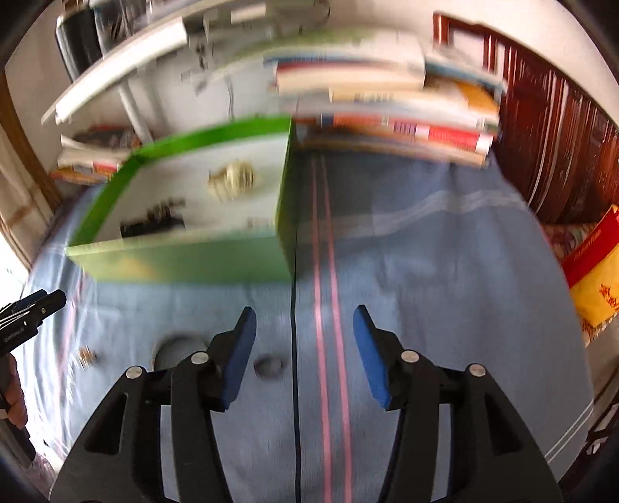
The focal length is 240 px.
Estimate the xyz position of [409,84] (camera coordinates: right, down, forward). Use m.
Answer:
(0.116, -0.188, 0.201)

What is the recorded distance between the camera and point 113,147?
14.37 inches

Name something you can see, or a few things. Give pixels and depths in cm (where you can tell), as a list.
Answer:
- box (185,259): 17.5 cm
- small ring (270,364)
- bangle (178,348)
- yellow-red bag (596,286)

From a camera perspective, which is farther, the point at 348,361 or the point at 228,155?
the point at 228,155

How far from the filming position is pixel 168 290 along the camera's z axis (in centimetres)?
21.6

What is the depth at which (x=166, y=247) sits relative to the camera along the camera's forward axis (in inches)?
6.30

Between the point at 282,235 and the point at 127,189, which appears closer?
the point at 282,235

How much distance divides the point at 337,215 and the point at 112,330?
28.6 cm

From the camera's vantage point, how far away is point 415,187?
0.248 m

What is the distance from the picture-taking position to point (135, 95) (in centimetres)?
37.5

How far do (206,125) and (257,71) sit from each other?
0.608ft

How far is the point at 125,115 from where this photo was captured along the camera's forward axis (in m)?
0.411

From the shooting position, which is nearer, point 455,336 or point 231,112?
point 455,336

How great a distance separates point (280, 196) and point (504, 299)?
0.729 feet

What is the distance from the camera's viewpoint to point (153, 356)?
17.4cm

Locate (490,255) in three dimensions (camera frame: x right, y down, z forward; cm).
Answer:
(19.0, 0.5, 19.1)

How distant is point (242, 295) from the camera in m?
0.205

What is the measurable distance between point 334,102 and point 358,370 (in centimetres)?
27.5
